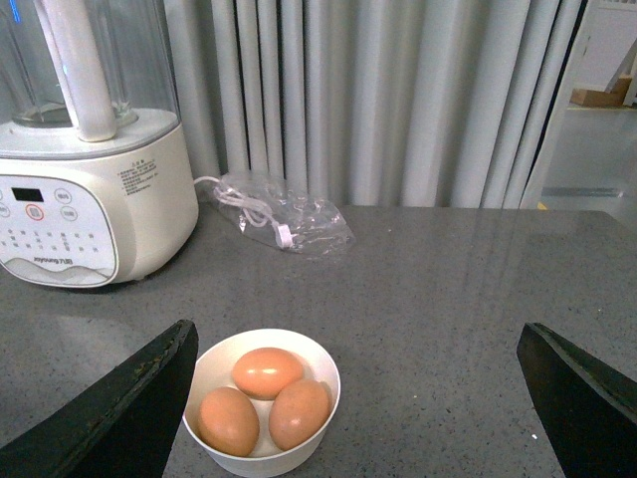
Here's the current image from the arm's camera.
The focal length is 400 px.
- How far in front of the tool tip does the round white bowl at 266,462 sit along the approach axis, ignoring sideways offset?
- Approx. 75 mm
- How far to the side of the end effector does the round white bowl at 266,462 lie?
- Left by 43 mm
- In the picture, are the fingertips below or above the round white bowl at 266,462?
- Above
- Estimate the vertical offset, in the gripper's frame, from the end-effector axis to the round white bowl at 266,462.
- Down by 182 mm
